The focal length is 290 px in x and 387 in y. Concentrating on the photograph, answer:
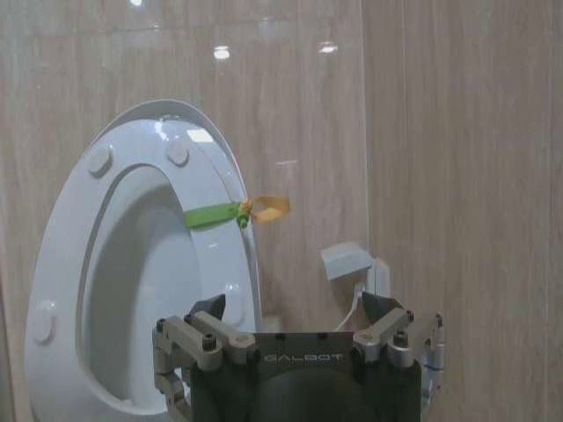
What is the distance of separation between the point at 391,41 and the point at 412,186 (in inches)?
10.61

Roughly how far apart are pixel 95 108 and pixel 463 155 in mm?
845

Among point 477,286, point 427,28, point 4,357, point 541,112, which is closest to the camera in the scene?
point 541,112

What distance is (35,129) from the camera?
0.745m

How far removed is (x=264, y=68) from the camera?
2.456 feet

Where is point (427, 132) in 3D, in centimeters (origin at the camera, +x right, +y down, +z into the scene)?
(26.9, -11.6, 53.5)

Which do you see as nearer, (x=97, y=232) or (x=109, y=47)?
(x=97, y=232)

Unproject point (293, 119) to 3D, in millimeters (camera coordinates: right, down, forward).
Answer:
(24, -188, 747)

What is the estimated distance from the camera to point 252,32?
2.463ft

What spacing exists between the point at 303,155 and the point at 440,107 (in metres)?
0.337

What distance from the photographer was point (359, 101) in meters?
0.750

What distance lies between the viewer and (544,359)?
0.997 ft

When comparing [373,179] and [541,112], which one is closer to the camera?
[541,112]

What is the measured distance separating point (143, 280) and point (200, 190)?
184mm

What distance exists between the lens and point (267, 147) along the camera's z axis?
0.744 meters

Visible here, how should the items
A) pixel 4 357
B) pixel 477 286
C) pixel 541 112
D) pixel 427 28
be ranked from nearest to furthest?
pixel 541 112 → pixel 477 286 → pixel 427 28 → pixel 4 357

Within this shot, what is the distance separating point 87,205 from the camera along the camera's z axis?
1.466 ft

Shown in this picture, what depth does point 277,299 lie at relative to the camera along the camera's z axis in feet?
2.412

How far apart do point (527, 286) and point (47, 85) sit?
1051mm

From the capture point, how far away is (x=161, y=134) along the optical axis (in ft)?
1.510

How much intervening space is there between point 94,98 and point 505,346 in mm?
943

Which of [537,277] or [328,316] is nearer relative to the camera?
[537,277]

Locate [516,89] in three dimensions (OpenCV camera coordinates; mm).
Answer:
(277, -112, 335)
